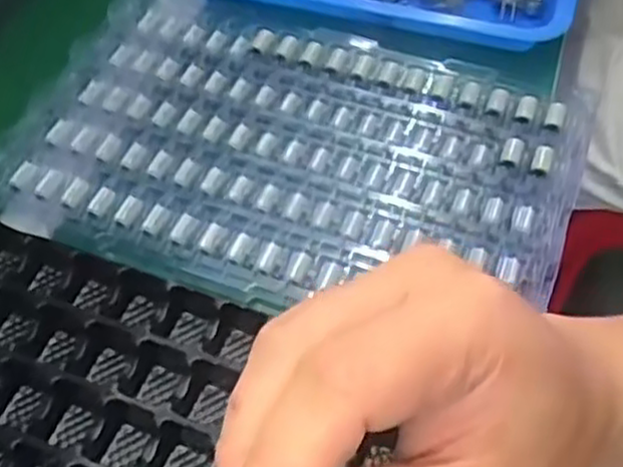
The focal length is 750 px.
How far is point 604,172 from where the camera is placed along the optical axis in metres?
0.798

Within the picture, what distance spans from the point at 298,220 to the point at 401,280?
0.275m

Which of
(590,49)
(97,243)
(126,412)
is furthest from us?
(590,49)

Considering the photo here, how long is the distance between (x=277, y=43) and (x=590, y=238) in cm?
55.2

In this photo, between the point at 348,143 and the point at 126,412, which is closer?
the point at 126,412

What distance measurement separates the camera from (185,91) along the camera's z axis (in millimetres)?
537

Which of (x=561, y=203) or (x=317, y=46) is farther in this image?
(x=317, y=46)

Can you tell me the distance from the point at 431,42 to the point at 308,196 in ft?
0.657

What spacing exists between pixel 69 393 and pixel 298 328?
0.255 metres

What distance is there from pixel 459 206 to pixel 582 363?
0.818 ft

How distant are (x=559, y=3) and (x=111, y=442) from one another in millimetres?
496

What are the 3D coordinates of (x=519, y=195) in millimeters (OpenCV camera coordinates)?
(133, -24, 486)

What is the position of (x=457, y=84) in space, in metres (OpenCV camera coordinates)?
(0.105, -0.107, 0.543)

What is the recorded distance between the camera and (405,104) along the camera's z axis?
0.525 meters

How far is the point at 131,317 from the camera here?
45.7 centimetres

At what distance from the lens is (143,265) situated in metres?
0.448

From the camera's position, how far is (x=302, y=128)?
20.38 inches

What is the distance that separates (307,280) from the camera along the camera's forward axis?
1.464ft

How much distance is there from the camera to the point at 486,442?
195 millimetres

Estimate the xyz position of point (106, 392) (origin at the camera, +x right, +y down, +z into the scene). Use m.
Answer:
(-0.108, 0.084, 0.394)

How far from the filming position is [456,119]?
0.518m

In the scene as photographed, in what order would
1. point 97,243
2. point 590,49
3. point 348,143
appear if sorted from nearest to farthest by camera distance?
point 97,243
point 348,143
point 590,49

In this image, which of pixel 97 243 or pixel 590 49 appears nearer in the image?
pixel 97 243
